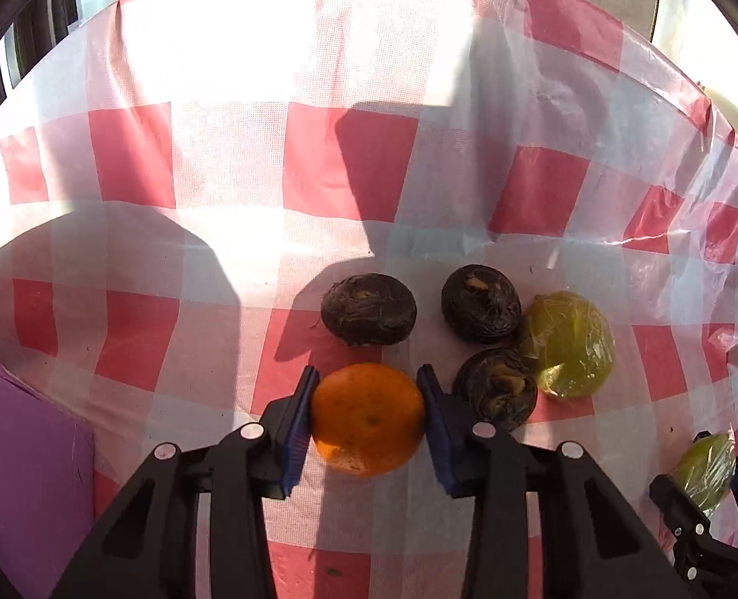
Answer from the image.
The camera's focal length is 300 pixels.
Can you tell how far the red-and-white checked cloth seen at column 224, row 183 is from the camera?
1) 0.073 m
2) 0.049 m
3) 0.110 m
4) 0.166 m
3

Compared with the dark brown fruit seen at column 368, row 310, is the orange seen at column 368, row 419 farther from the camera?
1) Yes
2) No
2

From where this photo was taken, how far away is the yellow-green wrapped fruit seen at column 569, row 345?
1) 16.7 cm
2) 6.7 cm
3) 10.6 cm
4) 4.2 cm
3

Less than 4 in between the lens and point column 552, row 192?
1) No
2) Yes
1

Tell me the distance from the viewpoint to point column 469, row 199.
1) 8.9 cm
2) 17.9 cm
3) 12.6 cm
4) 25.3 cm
3

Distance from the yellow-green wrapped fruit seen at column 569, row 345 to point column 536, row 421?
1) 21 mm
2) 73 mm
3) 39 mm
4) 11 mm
3

